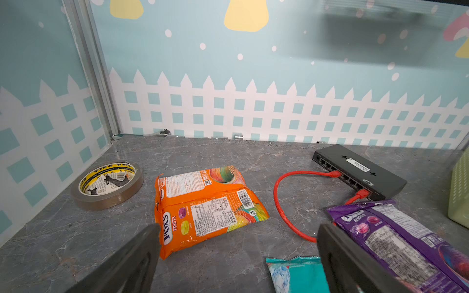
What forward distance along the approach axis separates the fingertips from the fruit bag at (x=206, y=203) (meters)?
0.131
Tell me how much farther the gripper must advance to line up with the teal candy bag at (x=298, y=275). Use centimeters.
4.2
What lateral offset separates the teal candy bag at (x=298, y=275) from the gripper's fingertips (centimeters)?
right: 7.2
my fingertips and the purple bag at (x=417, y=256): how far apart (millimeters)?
274
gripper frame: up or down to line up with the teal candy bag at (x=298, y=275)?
down
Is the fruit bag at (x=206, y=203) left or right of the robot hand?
left
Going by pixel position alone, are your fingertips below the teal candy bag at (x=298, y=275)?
no
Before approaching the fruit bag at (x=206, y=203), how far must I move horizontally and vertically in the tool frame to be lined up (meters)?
left: 0.050 and down: 0.113
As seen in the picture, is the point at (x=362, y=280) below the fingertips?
yes
